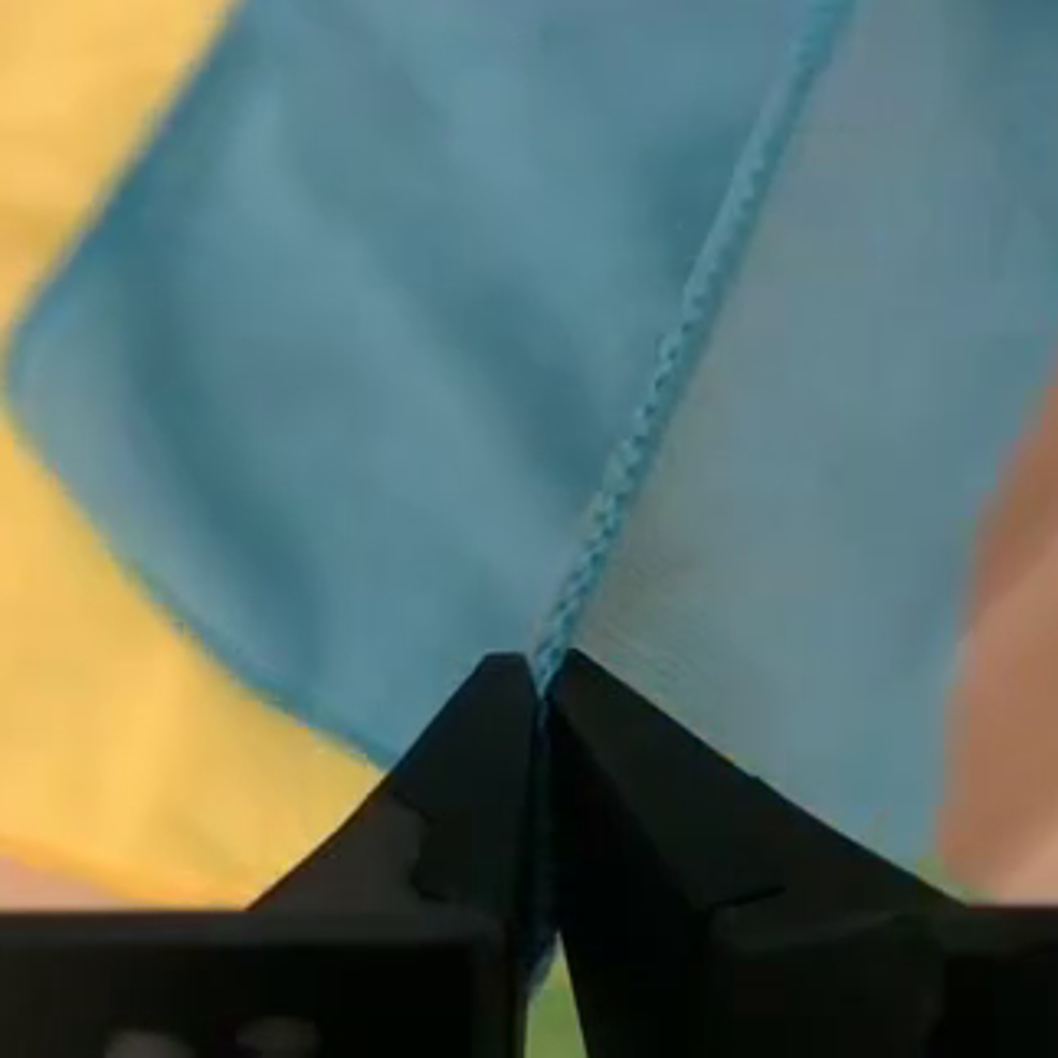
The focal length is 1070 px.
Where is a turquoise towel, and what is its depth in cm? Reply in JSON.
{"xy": [574, 155], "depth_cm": 25.4}
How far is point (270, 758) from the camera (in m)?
0.24
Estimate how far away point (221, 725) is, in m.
0.24
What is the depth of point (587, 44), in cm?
25.7
